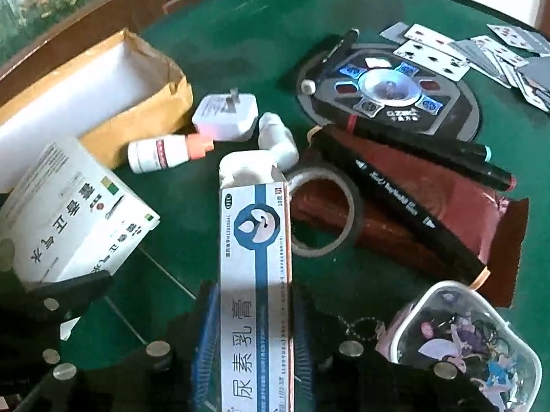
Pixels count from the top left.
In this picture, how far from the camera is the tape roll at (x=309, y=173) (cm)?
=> around 18.3cm
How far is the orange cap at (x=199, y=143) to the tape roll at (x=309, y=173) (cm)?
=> around 10.7cm
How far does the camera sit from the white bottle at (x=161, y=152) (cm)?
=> around 24.1cm
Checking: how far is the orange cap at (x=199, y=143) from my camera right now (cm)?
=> around 25.0cm
